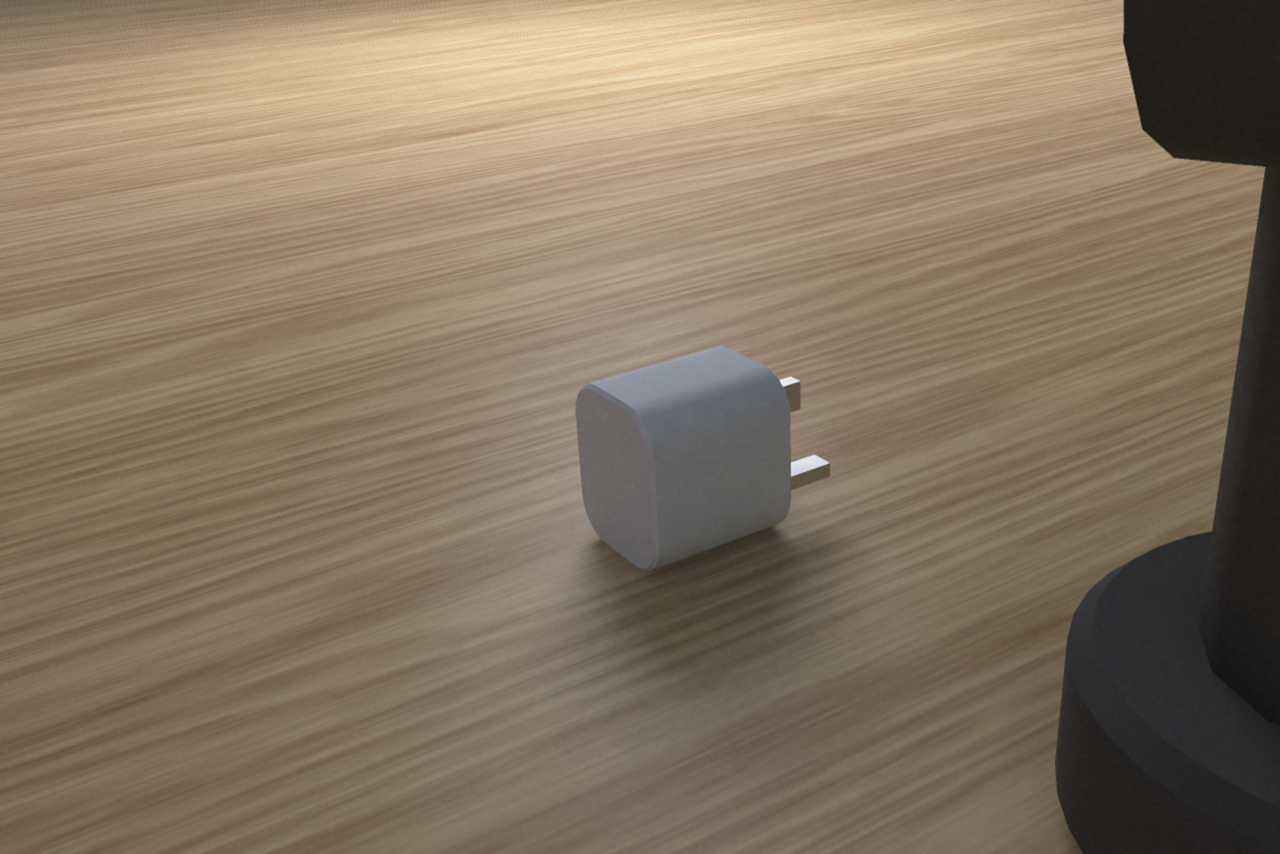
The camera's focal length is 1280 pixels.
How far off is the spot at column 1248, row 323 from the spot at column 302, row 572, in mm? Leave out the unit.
226
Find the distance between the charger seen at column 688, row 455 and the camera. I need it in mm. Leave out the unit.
300
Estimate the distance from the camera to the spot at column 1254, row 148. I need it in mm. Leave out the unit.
177
